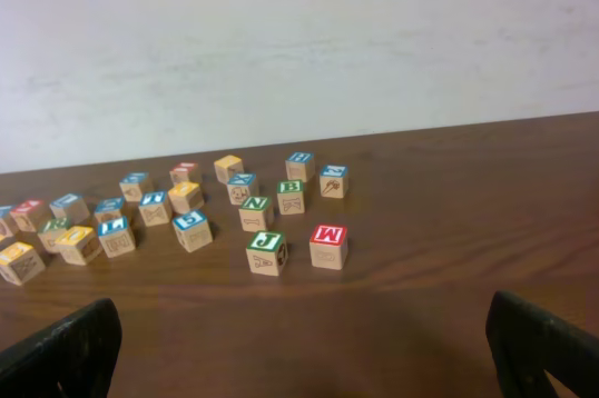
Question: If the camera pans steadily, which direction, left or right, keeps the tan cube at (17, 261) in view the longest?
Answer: left

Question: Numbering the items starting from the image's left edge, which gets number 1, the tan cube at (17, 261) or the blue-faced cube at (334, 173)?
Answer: the tan cube

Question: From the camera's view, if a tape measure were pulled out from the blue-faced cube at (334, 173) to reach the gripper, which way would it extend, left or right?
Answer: left

